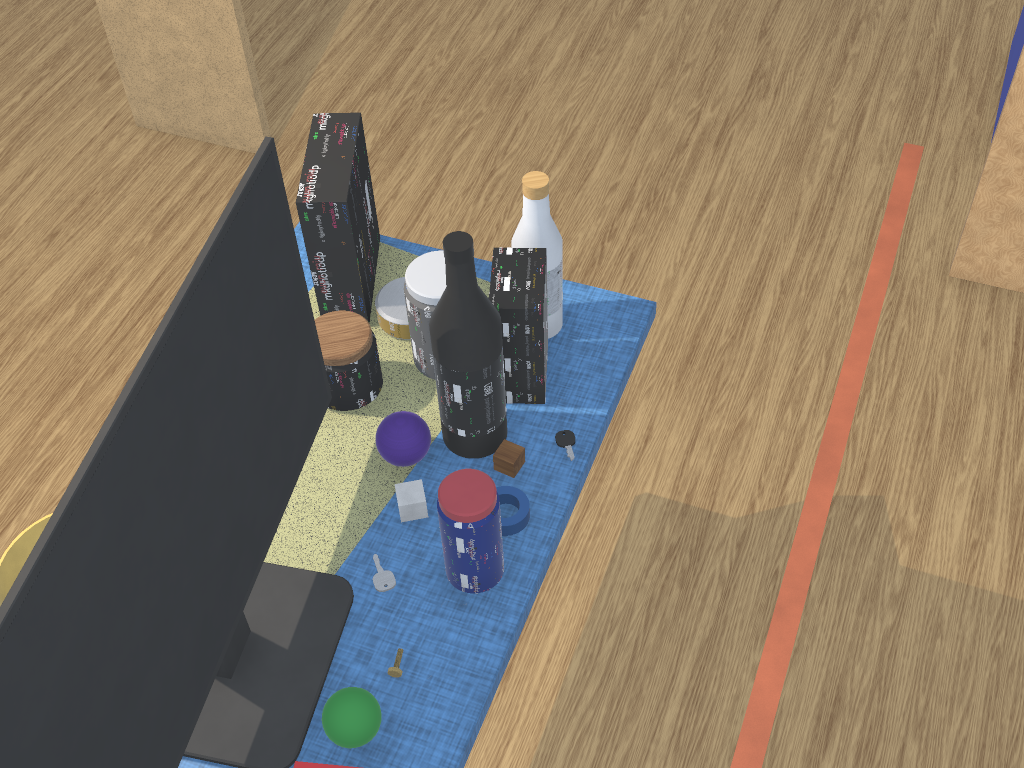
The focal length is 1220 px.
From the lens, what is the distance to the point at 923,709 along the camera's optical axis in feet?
7.162

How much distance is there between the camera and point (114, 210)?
3.149m

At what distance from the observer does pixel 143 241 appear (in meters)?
3.068

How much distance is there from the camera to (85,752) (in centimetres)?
91.0

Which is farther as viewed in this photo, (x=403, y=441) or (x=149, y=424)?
(x=403, y=441)

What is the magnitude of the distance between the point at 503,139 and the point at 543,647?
1531mm

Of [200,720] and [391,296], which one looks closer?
[200,720]

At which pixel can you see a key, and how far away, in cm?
(383, 577), 129.3 cm

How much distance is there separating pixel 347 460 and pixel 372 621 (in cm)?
21.4

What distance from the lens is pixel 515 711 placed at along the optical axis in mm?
2206

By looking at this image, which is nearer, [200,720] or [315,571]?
[200,720]

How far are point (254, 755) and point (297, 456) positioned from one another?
30.3 cm

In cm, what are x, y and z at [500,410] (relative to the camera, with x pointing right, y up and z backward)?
(-1.3, -3.0, -135.8)

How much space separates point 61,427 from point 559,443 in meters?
1.650

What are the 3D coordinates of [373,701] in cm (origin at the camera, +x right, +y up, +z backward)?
(-13.1, -30.1, -115.5)

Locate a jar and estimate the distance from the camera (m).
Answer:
[349,359], 1.382 m

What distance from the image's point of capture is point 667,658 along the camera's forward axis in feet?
7.431

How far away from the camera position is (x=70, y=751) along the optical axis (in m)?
0.887

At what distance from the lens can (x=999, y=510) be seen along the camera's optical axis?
2.456 meters
